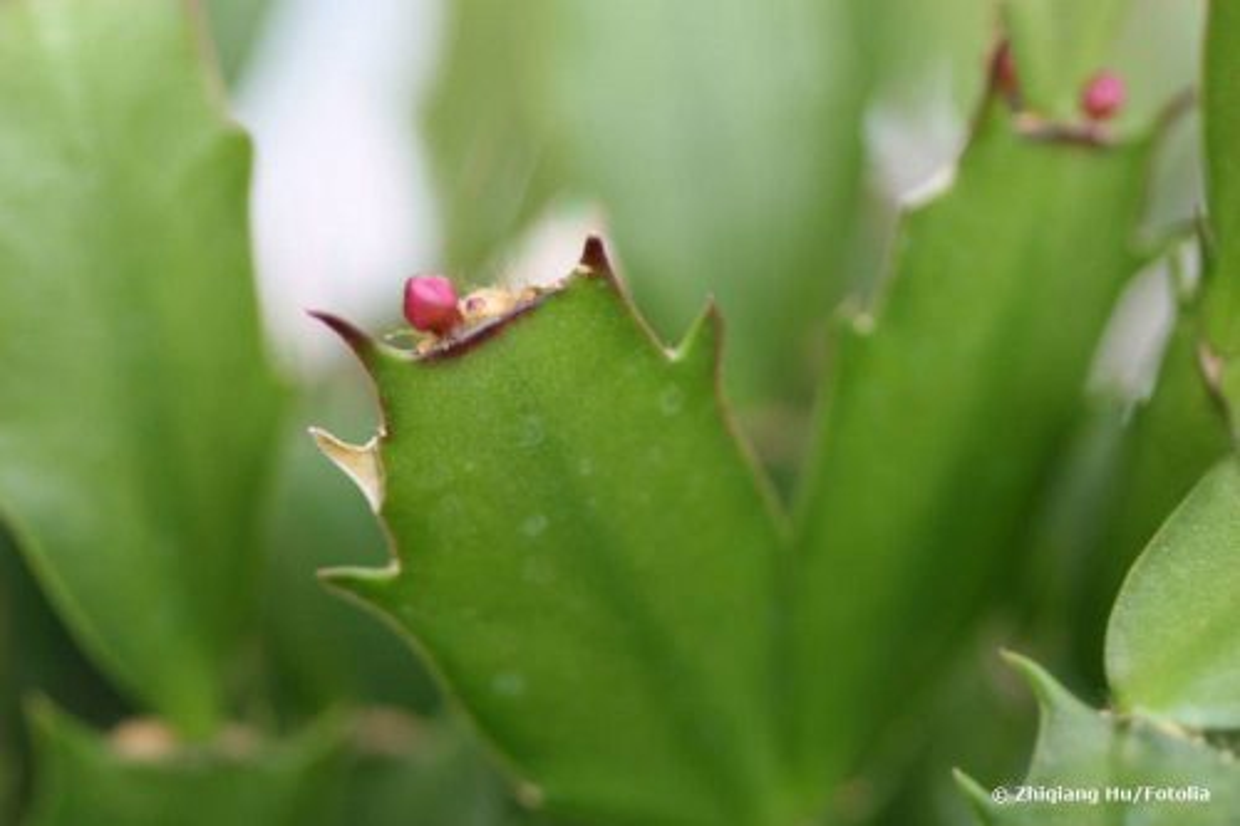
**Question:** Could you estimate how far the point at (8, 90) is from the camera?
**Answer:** It's roughly 16.7 cm from the lens.

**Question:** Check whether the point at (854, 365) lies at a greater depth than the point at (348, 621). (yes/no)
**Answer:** no

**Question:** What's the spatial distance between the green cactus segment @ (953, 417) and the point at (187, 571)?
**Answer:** Straight line: 5.4 cm.

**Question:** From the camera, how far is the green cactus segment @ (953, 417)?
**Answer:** About 17.0 cm.

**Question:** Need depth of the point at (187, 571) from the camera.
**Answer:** I'd estimate 17.9 cm.

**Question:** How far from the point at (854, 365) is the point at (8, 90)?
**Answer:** Best guess: 5.8 cm.

